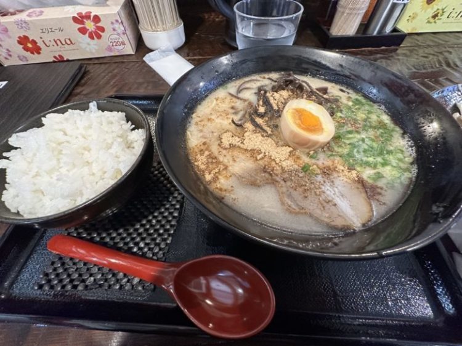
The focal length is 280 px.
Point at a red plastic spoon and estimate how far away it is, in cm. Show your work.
Location: (193, 286)
Edge pixels: (51, 238), (273, 312)
Apparent size = sqrt((273 - 51)^2 + (312 - 238)^2) = 234 px
True size: about 14.6 cm
Depth = focal length * true size / apparent size = 280 * 14.6 / 234 = 17.5 cm
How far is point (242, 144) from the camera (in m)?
0.227
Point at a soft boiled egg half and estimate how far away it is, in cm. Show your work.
Location: (306, 125)
Edge pixels: (282, 111), (330, 138)
Apparent size = sqrt((330 - 282)^2 + (138 - 111)^2) = 55 px
True size: about 4.5 cm
Depth = focal length * true size / apparent size = 280 * 4.5 / 55 = 22.9 cm
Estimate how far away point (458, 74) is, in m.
0.345
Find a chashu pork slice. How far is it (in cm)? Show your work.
Location: (331, 201)
Edge pixels: (279, 192), (372, 209)
Apparent size = sqrt((372 - 279)^2 + (209 - 192)^2) = 95 px
True size: about 6.6 cm
Depth = focal length * true size / apparent size = 280 * 6.6 / 95 = 19.5 cm
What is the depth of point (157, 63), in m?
0.341
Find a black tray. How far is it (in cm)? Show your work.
Location: (355, 39)
Edge pixels: (315, 35), (403, 40)
Apparent size = sqrt((403 - 315)^2 + (40 - 35)^2) = 88 px
True size: about 12.0 cm
Depth = focal length * true size / apparent size = 280 * 12.0 / 88 = 38.2 cm
